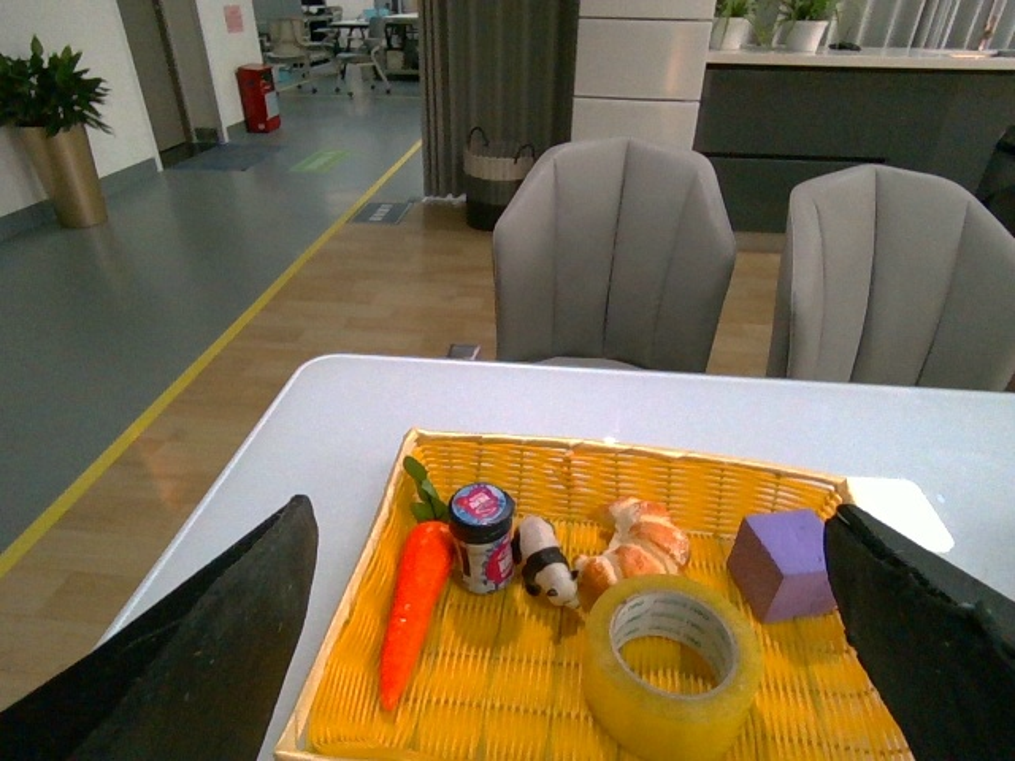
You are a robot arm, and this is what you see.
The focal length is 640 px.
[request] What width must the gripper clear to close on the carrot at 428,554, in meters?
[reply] 0.028 m
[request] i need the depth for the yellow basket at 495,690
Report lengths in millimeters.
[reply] 432 mm
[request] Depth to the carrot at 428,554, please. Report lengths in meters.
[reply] 0.480 m
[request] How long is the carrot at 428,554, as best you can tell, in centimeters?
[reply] 13.6 cm
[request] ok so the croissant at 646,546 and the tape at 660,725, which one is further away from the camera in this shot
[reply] the croissant
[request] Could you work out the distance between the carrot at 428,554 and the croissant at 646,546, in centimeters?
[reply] 16.6 cm
